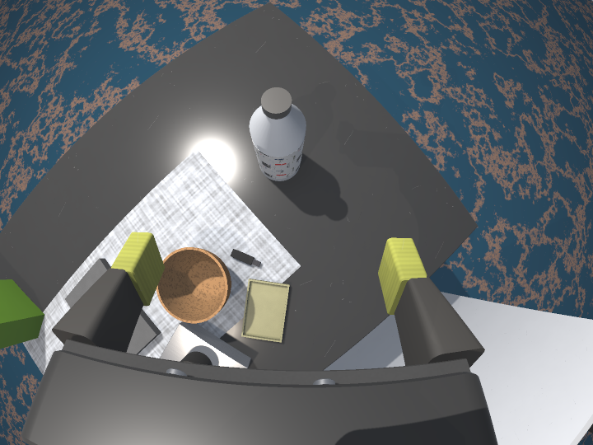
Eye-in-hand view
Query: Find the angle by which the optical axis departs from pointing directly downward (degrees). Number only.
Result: 7
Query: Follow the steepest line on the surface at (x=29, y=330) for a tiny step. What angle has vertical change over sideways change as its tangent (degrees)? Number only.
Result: 90
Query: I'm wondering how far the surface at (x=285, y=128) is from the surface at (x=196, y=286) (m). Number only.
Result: 0.28
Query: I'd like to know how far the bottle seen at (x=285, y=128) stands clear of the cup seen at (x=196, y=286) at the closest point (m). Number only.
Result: 0.14
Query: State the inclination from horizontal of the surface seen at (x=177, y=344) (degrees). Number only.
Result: 0
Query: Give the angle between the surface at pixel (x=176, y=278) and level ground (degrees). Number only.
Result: 74
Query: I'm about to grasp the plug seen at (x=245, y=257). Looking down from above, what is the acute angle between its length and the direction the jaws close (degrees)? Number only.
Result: 21
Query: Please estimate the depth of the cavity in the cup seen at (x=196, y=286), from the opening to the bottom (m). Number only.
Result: 0.08
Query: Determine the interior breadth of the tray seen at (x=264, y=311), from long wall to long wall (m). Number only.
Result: 0.06
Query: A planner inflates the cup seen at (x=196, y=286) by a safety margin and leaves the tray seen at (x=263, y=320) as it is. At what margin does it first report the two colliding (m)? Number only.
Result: 0.03
